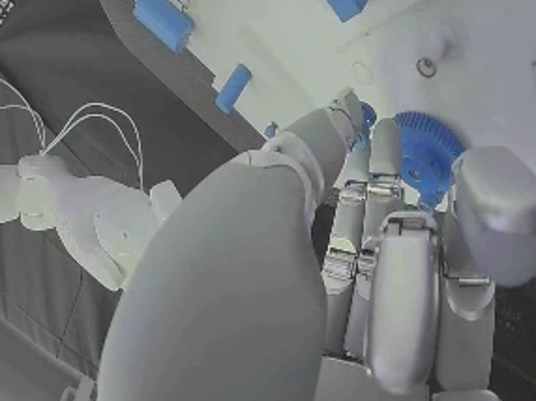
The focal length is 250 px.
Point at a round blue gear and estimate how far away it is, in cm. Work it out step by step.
Pixel: (430, 148)
Endpoints: (428, 114), (437, 203)
Size in pixels = √((437 - 428)² + (203 - 114)²) = 89 px
True size ≈ 5.3 cm
Distance from the camera = focal length × true size / size in pixels = 250 × 5.3 / 89 = 14.9 cm
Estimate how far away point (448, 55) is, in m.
0.097
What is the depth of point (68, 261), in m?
0.979
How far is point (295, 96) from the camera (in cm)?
22.0
